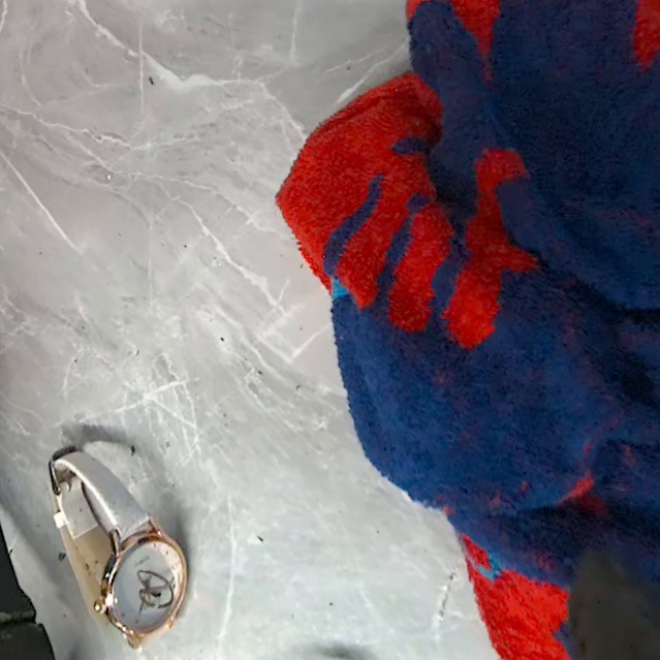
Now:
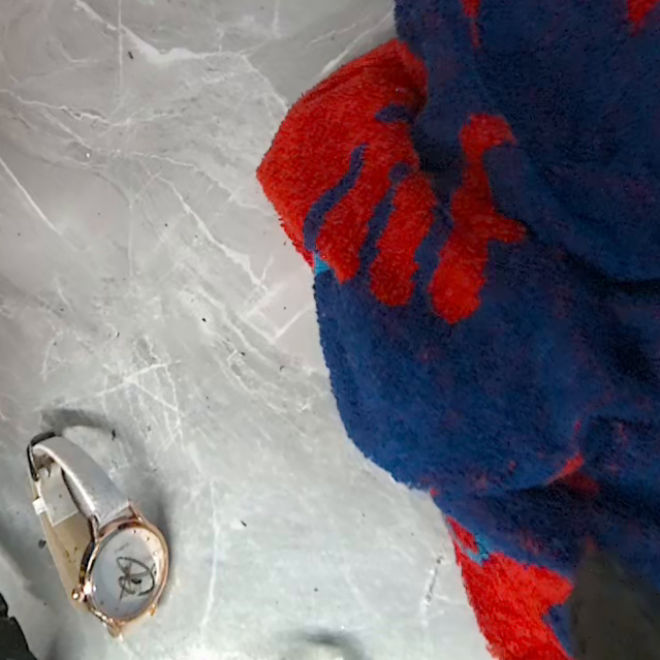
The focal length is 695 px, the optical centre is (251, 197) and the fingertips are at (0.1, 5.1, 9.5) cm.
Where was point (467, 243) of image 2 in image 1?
[482, 272]
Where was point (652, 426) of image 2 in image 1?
[659, 449]
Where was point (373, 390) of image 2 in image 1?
[390, 412]
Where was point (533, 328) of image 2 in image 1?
[545, 354]
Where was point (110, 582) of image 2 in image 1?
[130, 594]
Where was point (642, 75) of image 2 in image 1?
[649, 113]
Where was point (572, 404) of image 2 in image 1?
[582, 427]
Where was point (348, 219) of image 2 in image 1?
[367, 247]
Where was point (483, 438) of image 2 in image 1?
[497, 459]
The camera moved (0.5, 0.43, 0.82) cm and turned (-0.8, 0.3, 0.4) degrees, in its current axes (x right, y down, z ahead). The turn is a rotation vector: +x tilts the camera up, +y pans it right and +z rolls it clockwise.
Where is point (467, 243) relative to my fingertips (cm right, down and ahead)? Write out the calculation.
Match in image 1: (482, 272)
Lens distortion: small, but non-square pixels can throw off triangulation
Depth ≈ 16.3 cm
Right of the camera = (x − centre x) × depth / focal length = (467 − 251) × 16.3 / 695 = 5.1 cm
Down from the camera = (y − centre y) × depth / focal length = (243 − 197) × 16.3 / 695 = 1.1 cm
From the fingertips = (right, down, depth) − fingertips = (5.1, 1.1, 16.3) − (0.1, 5.1, 9.5) = (5.0, -4.0, 6.8) cm
Would closing now pinch that exact spot? no
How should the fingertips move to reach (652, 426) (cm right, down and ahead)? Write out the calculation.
Match in image 1: (659, 449)
Lens distortion: small
Corrected for the turn = (659, 449) rotated by (0.8, -0.3, -0.4) degrees = (654, 435)
Shift in y = 435 − 426 = 9 px, too small to triangulate
Depth ≈ 16.7 cm
Right of the camera ≈ 9.6 cm
Down from the camera ≈ 5.1 cm
From the fingertips = (right, down, depth) − fingertips = (9.6, 5.1, 16.7) − (0.1, 5.1, 9.5) = (9.5, 0.0, 7.2) cm
Would closing now pinch that exact spot? no
